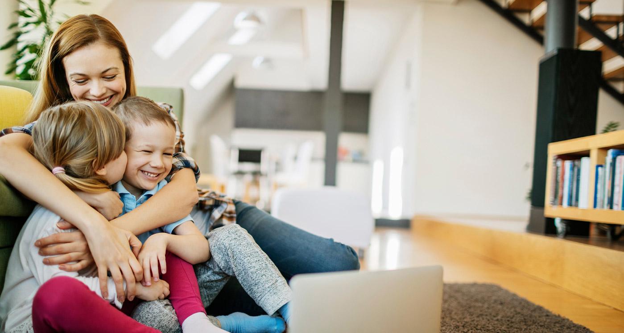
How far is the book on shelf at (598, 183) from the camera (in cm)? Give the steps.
Opposite edges: (601, 164), (598, 208)
Real span ≈ 17.6 cm
Apparent span = sqrt((601 - 598)^2 + (208 - 164)^2) = 44 px
Focal length ≈ 460 px
Distance = focal length * real span / apparent span = 460 * 17.6 / 44 = 184.0 cm
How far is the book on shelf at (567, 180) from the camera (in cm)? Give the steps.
Opposite edges: (568, 160), (565, 206)
Real span ≈ 21.3 cm
Apparent span = sqrt((568 - 565)^2 + (206 - 160)^2) = 46 px
Distance = focal length * real span / apparent span = 460 * 21.3 / 46 = 213.0 cm
